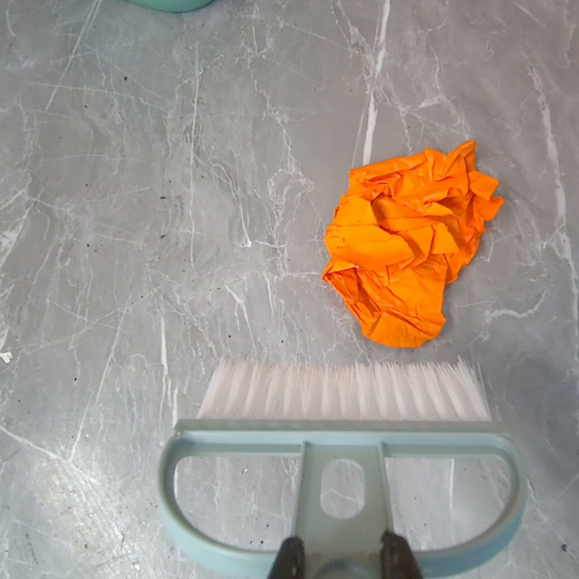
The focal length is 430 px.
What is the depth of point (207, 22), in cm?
30.8
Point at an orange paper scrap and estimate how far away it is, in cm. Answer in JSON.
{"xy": [403, 237], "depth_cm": 25.2}
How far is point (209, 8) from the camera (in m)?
0.311
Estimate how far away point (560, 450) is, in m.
0.240
